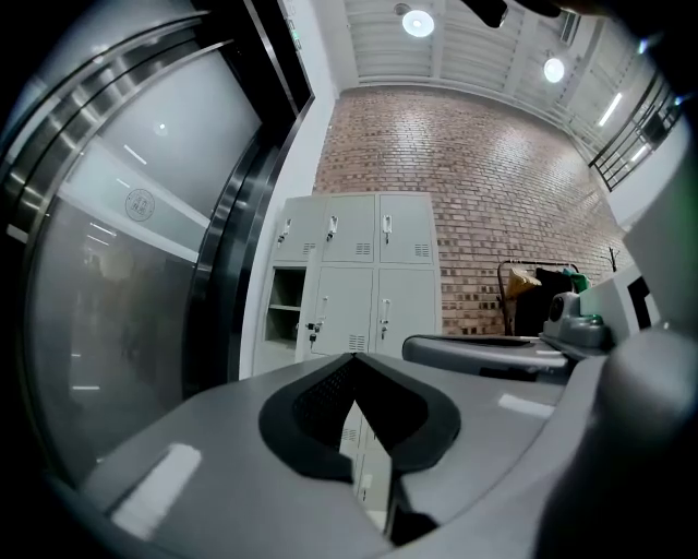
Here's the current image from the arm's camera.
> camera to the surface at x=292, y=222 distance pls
Roughly 924 mm
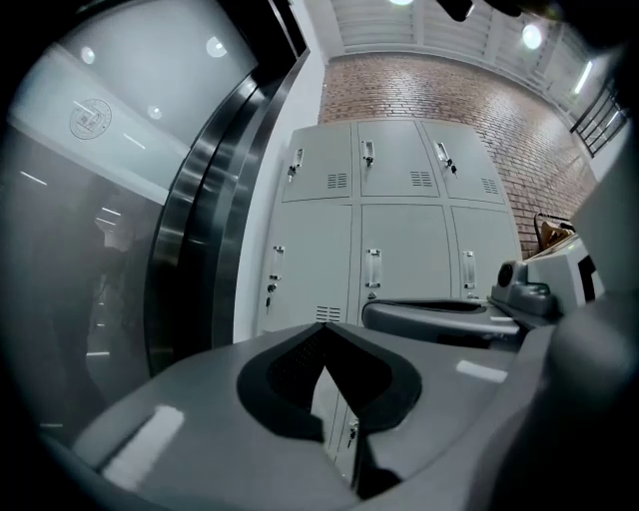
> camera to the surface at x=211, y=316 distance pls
Roughly 314 mm
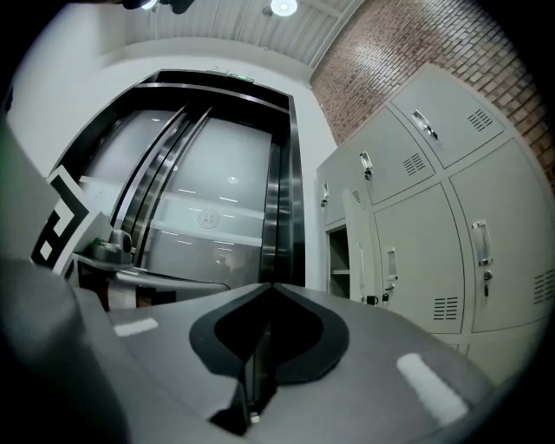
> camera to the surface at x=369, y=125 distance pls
Roughly 475 mm
